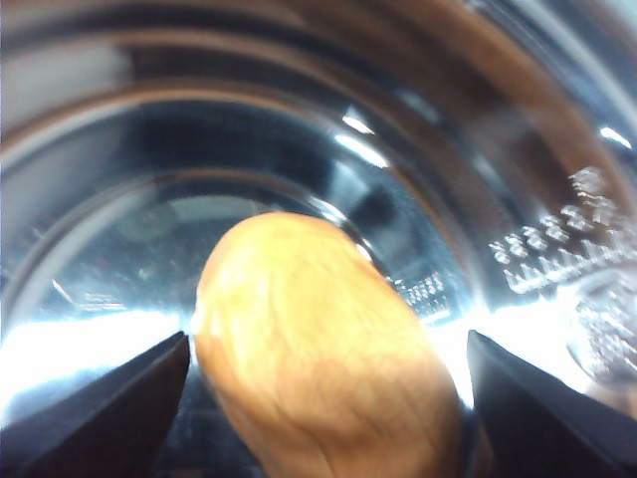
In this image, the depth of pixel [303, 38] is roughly 14.5 cm.
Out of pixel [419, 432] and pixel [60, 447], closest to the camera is pixel [60, 447].
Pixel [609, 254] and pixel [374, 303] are 6.1 cm apart.
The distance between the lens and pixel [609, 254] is 11.6 cm.
